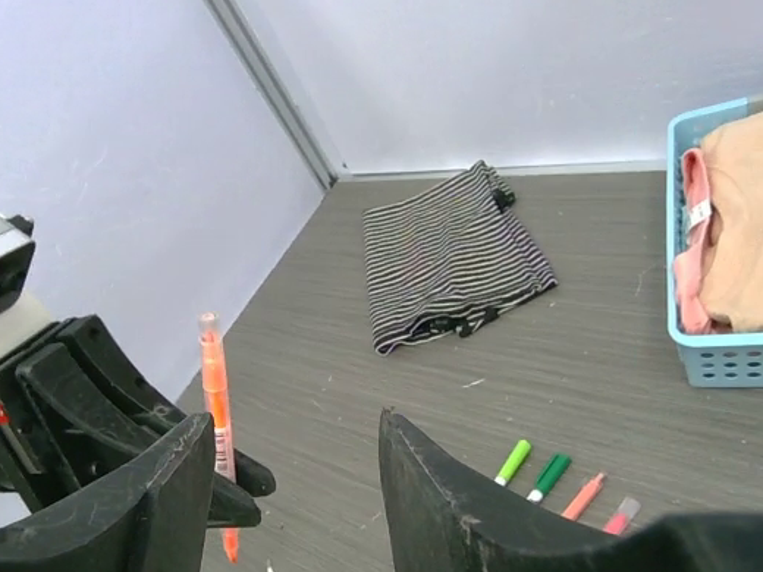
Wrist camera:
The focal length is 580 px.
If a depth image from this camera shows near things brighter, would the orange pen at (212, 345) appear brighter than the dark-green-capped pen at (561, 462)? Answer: Yes.
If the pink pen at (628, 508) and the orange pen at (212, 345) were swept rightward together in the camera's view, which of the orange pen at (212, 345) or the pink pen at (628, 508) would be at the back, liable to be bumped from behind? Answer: The orange pen.
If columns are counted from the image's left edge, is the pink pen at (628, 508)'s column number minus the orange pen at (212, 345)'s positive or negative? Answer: Positive.
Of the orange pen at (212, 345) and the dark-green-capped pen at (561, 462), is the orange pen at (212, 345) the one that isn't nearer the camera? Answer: No.
